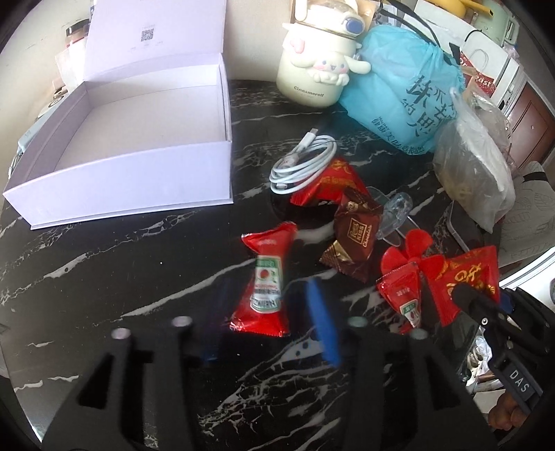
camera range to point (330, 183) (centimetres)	15.3
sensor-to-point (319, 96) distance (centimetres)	24.1
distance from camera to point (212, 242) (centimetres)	14.6
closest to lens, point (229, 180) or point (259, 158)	point (229, 180)
